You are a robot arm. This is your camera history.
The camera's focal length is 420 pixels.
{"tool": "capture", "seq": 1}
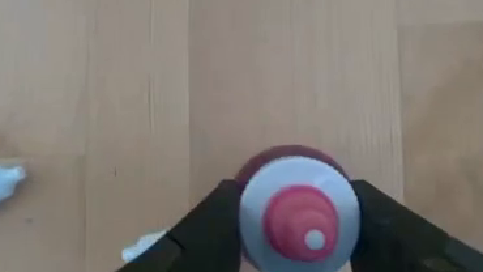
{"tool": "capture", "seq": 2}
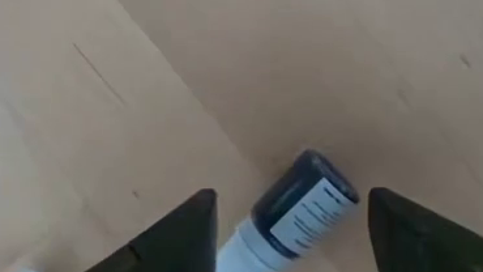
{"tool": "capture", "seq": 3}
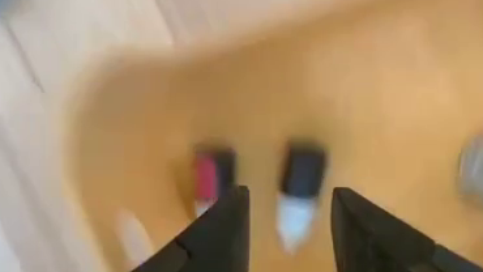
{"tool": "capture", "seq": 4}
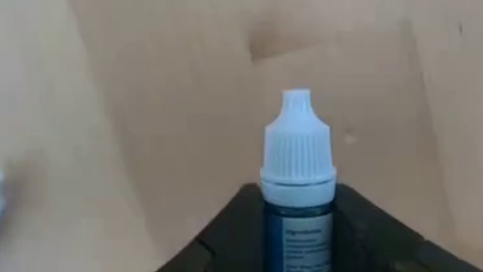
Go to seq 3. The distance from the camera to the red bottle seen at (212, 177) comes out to nineteen centimetres.
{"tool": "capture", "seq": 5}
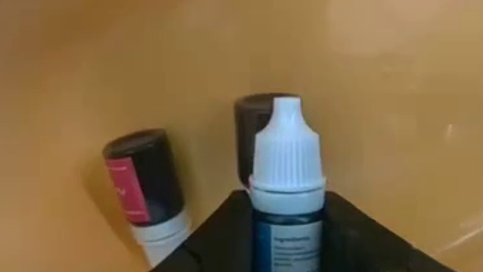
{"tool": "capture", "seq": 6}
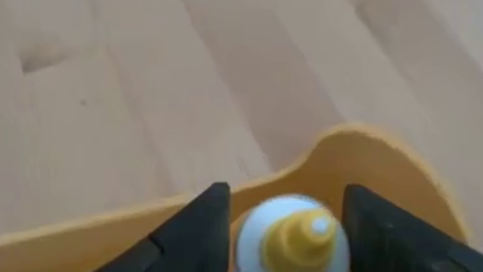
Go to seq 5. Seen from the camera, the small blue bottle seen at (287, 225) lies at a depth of nine centimetres.
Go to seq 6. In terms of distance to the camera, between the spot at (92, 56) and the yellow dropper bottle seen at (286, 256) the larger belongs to the spot at (92, 56).
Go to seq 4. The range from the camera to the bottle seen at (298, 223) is nine centimetres.
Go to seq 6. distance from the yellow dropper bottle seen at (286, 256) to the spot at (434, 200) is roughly six centimetres
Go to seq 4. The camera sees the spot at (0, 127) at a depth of thirteen centimetres.
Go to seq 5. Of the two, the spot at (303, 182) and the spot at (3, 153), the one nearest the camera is the spot at (303, 182).
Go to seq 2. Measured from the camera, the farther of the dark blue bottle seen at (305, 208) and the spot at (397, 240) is the dark blue bottle seen at (305, 208).
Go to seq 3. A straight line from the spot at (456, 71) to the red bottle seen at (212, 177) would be twelve centimetres long.
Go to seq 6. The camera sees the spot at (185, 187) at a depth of twenty centimetres.
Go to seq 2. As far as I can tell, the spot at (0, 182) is thirteen centimetres from the camera.
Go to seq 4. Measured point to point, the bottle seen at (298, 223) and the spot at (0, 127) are ten centimetres apart.
